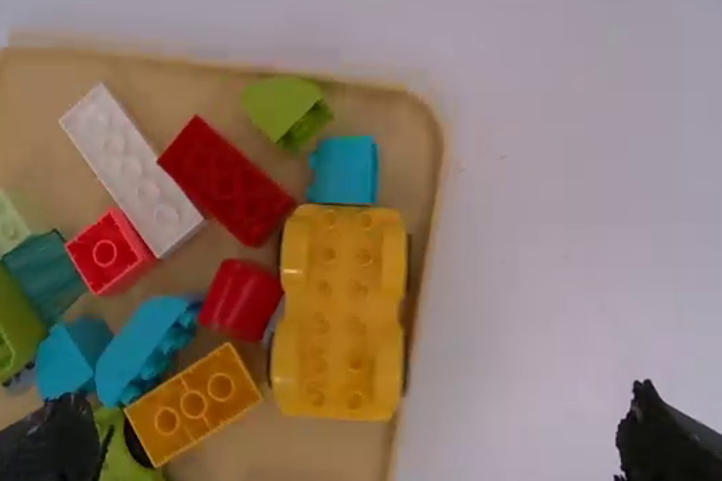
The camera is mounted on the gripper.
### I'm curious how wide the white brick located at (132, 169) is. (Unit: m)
0.033m

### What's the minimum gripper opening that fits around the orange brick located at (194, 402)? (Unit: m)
0.033m

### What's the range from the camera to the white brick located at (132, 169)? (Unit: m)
0.289m

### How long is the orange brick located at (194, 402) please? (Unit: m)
0.064m

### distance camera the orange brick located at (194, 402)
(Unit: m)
0.262m

